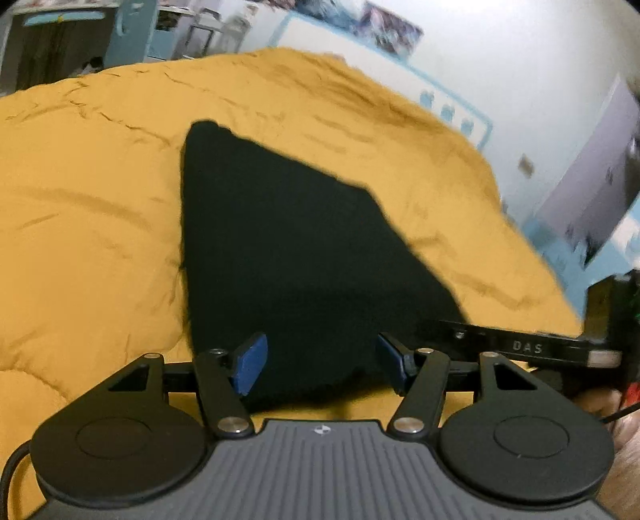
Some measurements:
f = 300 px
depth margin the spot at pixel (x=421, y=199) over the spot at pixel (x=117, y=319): 55 centimetres
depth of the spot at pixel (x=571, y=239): 171 centimetres
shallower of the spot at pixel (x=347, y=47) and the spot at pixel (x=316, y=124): The spot at pixel (x=316, y=124)
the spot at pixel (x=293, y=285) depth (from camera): 23 centimetres
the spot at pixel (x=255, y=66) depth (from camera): 113 centimetres
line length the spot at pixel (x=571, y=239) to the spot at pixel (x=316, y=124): 219 centimetres
